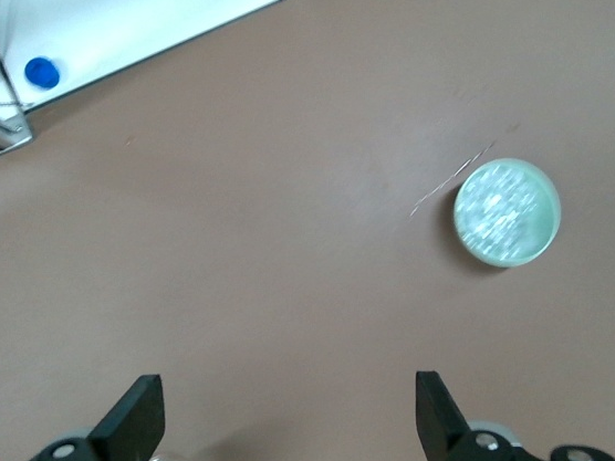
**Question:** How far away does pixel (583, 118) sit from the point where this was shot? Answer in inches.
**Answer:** 24.0

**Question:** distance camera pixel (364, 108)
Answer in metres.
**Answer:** 0.609

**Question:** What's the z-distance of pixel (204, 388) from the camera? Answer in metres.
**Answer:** 0.577

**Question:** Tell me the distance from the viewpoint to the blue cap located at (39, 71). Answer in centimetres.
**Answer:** 60.4

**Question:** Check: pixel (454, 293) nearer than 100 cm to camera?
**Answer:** Yes

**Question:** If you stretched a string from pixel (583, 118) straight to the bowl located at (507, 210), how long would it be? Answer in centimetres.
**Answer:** 19.7

